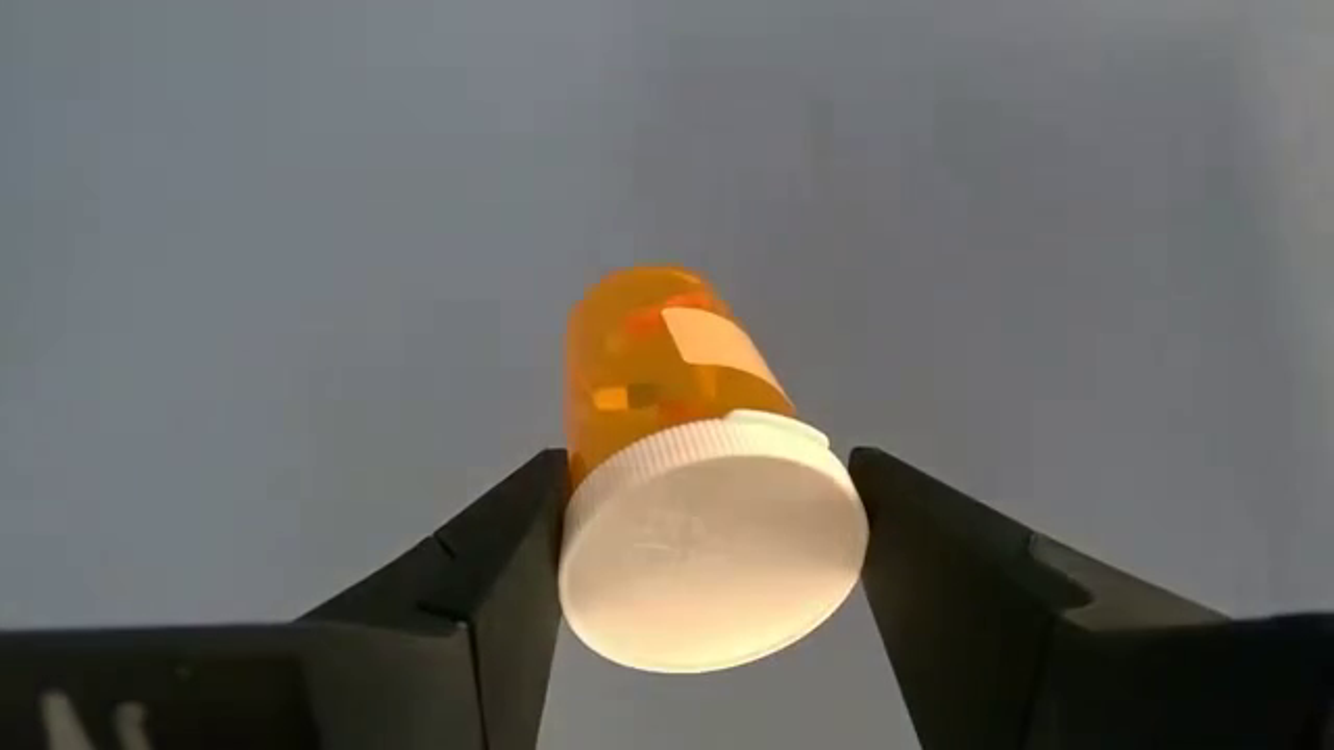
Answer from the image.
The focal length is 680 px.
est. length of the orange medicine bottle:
6.6 cm
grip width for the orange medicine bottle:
3.9 cm
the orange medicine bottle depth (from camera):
9.0 cm
